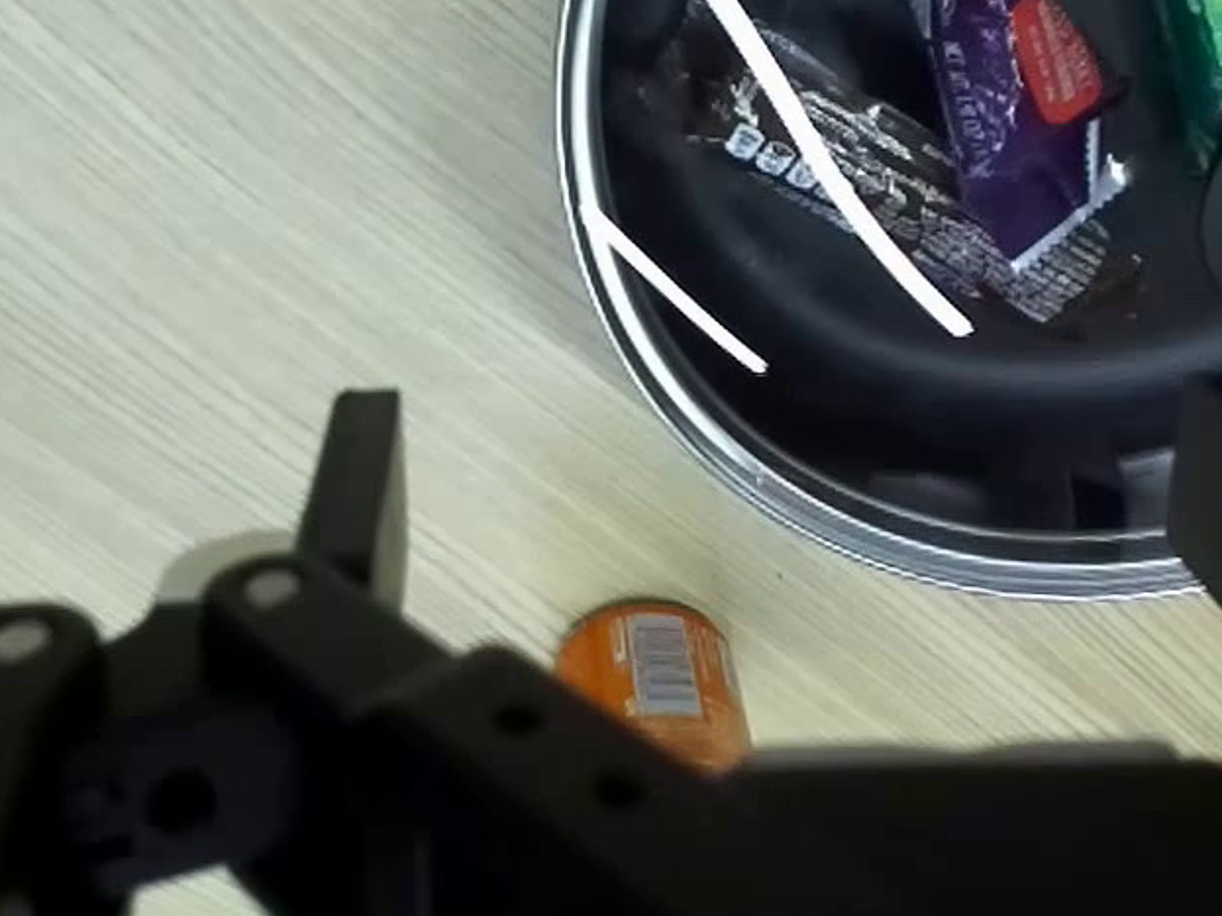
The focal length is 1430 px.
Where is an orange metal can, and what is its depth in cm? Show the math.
Pixel: (642, 652)
Edges: (585, 618), (746, 720)
Size in pixels = sqrt((746 - 585)**2 + (720 - 618)**2) = 191 px
Physical size ~ 5.7 cm
Distance = focal length * physical size / size in pixels = 1430 * 5.7 / 191 = 42.7 cm
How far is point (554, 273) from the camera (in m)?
0.382
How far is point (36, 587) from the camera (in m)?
0.427
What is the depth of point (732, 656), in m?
0.439
